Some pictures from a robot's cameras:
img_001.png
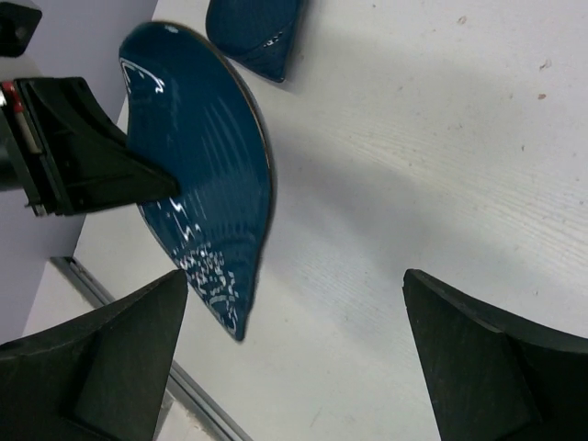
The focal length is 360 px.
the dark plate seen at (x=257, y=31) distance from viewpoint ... 43 cm
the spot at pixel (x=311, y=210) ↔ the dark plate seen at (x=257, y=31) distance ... 23 cm
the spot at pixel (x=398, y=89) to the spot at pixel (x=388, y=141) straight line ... 5 cm
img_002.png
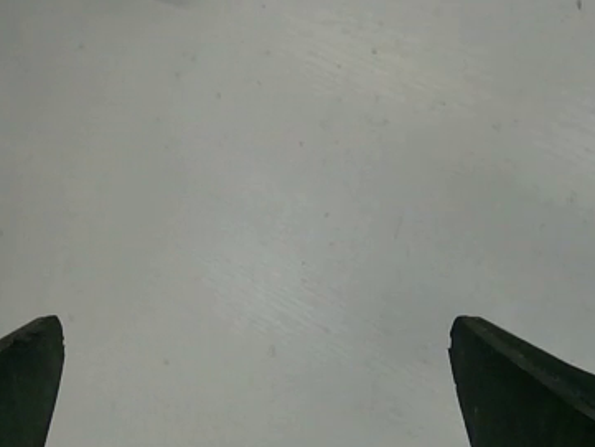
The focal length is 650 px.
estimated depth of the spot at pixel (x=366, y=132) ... 35 cm
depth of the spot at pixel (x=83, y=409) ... 44 cm
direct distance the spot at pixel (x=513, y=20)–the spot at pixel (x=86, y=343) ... 33 cm
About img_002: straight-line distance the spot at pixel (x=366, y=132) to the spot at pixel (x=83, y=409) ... 28 cm
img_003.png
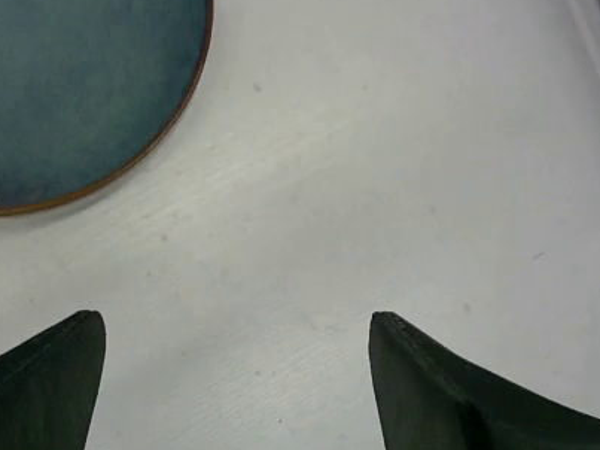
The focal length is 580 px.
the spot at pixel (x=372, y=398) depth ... 34 cm
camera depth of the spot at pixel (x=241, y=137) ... 33 cm
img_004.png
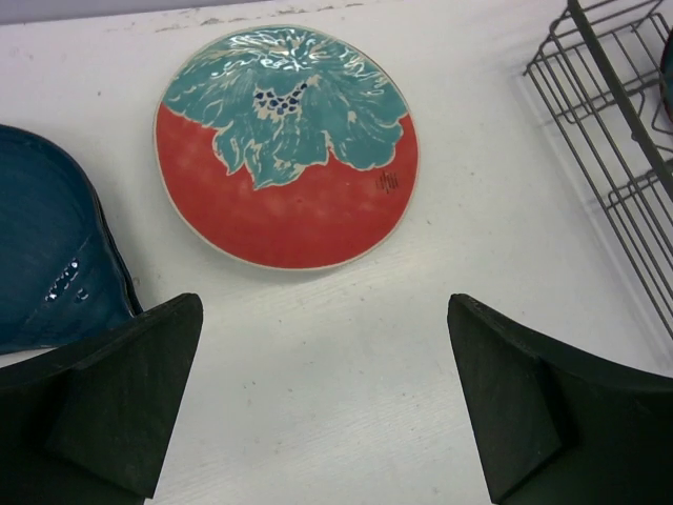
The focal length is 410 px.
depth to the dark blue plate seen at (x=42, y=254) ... 30 cm
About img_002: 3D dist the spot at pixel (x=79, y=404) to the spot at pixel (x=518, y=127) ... 34 cm
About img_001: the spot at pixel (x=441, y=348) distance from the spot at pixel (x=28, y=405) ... 10 cm
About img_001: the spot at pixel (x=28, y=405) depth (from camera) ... 6 cm
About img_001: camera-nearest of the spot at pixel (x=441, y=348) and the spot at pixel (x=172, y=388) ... the spot at pixel (x=441, y=348)
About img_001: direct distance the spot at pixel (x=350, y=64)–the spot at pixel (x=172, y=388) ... 49 cm
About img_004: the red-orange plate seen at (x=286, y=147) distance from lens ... 34 cm
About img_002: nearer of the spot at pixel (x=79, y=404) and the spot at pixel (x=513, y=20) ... the spot at pixel (x=513, y=20)
